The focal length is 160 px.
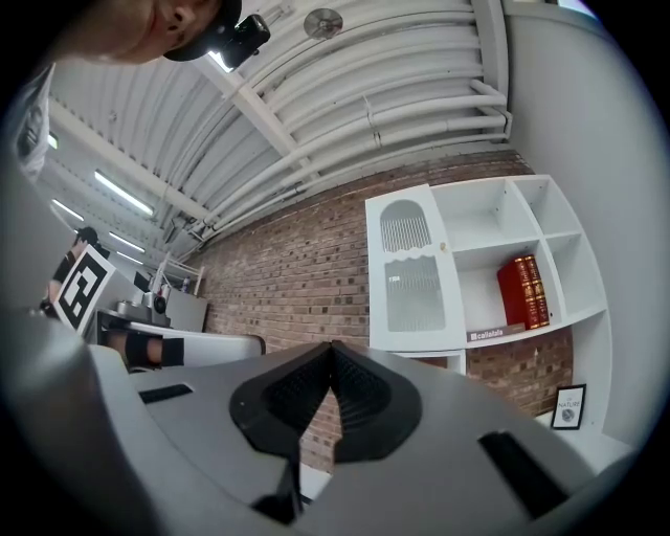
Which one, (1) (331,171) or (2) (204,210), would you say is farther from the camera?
(2) (204,210)

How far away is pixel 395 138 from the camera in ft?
2.89

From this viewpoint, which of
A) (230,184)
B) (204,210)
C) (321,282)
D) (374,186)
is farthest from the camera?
(204,210)

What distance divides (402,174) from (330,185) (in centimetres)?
66.2

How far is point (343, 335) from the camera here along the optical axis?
864 mm

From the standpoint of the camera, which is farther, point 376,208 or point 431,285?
point 376,208

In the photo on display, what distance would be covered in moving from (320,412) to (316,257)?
40.53 inches

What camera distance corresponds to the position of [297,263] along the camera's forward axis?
124.3cm

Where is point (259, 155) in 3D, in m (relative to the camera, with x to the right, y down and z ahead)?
(-0.821, -1.204, 1.416)

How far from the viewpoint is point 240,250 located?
5.968 feet

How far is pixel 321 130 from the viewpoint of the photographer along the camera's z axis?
1.19 metres

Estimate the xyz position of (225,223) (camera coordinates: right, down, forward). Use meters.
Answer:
(-1.486, -0.583, 1.868)

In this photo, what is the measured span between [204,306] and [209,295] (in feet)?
0.75

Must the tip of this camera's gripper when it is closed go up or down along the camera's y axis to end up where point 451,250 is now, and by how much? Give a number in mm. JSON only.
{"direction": "up", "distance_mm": 108}

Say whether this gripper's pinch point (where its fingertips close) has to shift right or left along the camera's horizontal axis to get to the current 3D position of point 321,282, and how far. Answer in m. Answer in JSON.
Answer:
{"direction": "left", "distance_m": 0.081}

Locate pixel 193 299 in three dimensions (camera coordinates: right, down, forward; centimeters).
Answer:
(-175.2, 41.8, 155.0)

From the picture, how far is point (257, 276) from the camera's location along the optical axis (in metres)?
1.45

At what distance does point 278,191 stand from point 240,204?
0.69m

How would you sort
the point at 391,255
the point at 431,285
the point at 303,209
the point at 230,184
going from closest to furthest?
the point at 431,285 < the point at 391,255 < the point at 303,209 < the point at 230,184

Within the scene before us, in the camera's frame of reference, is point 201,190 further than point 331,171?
Yes

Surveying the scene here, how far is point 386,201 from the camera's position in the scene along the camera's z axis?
0.67 metres

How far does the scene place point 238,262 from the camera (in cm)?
174.2

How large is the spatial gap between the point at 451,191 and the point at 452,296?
497 mm

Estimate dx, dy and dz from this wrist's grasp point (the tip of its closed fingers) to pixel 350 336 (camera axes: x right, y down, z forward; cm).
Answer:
(9.4, 34.4, 73.8)

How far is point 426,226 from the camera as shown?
0.54m

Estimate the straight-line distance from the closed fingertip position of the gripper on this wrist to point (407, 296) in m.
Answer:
0.47

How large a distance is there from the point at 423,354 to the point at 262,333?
1171 millimetres
